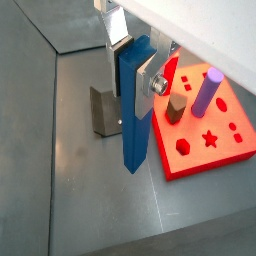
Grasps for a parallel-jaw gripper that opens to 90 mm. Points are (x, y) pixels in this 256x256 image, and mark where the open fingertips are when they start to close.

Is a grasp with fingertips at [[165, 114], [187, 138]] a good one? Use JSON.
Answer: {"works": false, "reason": "finger_hits_object"}

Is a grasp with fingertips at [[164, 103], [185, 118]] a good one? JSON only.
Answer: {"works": true}

